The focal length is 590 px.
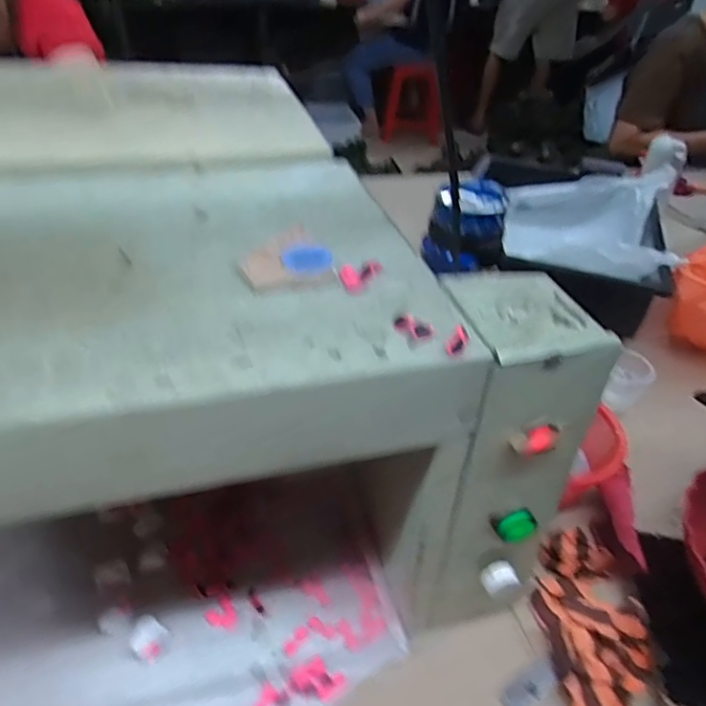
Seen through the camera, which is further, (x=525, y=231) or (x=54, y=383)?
(x=525, y=231)

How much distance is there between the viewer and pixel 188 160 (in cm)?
51.7

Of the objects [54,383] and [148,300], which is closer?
[54,383]

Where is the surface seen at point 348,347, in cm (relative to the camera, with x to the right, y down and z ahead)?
(-0.2, -0.3, 31.3)

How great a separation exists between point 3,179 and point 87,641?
0.358 metres

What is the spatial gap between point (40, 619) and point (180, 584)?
0.101m

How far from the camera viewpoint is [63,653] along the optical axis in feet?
1.398

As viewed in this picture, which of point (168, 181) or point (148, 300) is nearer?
point (148, 300)

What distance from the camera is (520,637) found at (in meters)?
0.491

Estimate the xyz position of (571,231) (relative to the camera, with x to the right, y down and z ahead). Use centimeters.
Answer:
(38.3, -21.2, 103.1)

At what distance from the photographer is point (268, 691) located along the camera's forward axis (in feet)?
1.439

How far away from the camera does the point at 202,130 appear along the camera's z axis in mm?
561

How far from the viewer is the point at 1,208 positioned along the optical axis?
16.34 inches

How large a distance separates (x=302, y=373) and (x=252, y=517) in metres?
0.271

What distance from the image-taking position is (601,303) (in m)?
0.791

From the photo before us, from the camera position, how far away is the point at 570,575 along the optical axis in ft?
1.732

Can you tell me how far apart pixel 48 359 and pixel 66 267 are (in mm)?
90

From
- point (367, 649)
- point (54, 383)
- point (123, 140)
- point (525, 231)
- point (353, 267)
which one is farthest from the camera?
point (525, 231)

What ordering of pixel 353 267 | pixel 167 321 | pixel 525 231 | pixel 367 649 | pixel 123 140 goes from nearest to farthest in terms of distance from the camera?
pixel 167 321 < pixel 353 267 < pixel 367 649 < pixel 123 140 < pixel 525 231

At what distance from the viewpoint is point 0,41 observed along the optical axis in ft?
3.381

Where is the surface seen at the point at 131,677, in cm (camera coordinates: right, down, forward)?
(-16.0, 23.4, 42.5)

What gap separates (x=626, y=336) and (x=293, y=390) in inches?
26.01

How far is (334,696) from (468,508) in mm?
187
